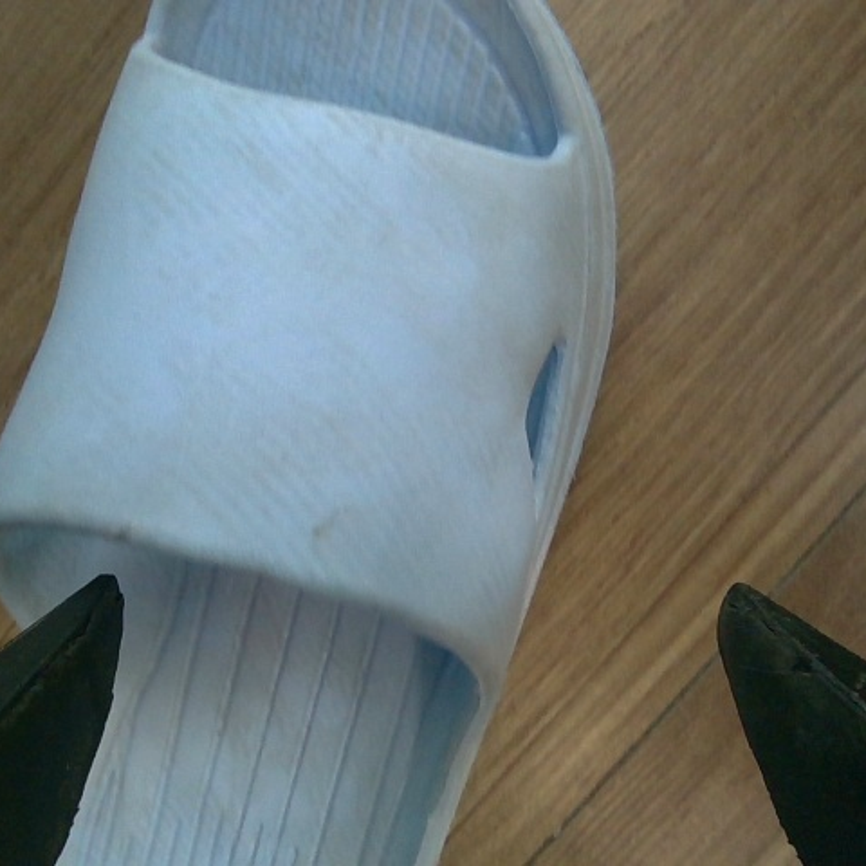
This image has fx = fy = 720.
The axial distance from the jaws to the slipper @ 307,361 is 0.011 meters.
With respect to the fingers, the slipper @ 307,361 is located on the left.
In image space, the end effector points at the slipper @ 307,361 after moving up.
